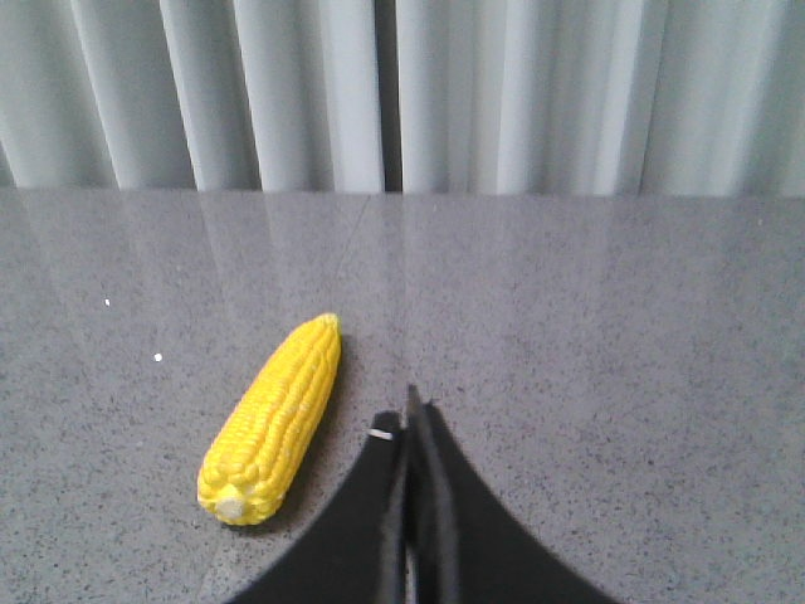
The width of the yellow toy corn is 0.046 metres.
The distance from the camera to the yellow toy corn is 0.316 metres.
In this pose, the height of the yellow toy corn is 0.049 metres.
